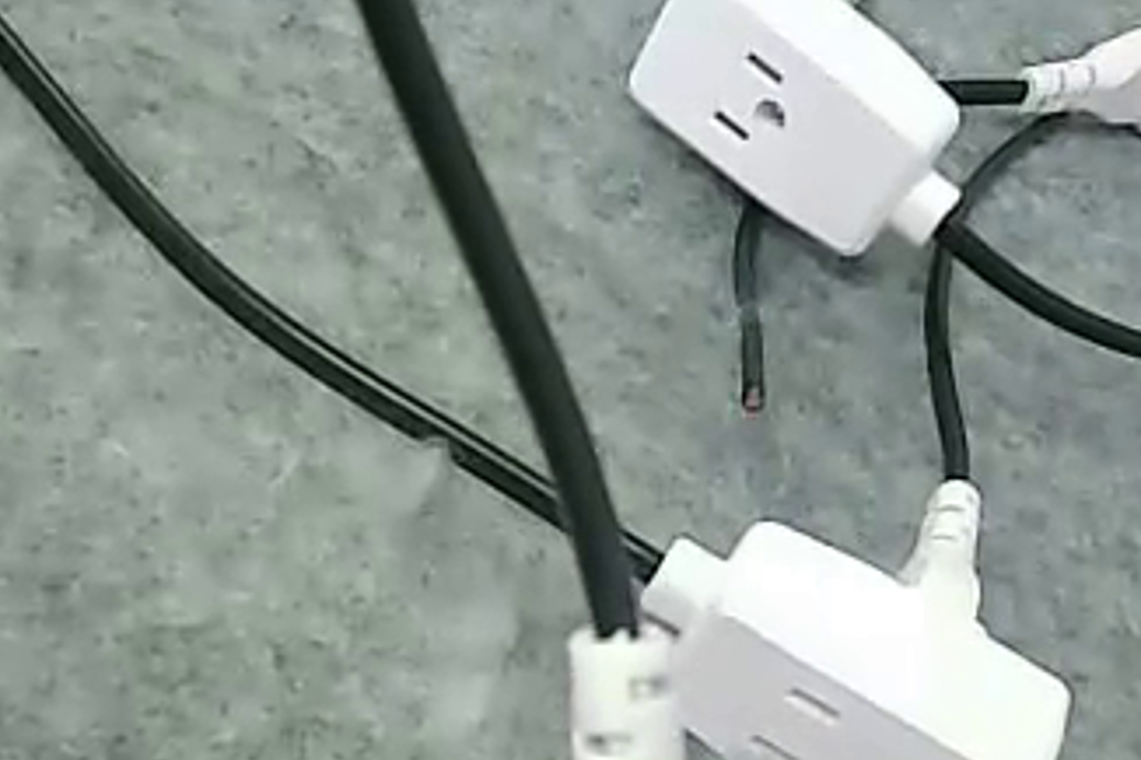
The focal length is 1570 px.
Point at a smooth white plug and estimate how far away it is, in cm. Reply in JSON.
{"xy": [764, 71], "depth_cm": 25.5}
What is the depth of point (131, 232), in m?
0.223
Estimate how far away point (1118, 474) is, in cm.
28.0
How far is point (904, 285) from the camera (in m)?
0.283
